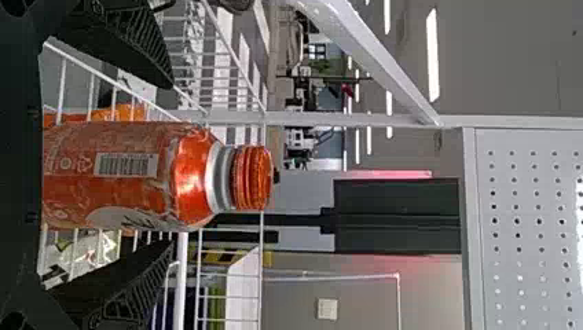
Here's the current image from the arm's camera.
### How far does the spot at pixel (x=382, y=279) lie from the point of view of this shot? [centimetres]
Maybe 183 centimetres.

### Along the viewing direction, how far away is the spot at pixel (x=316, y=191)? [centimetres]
Around 192 centimetres.

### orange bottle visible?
yes

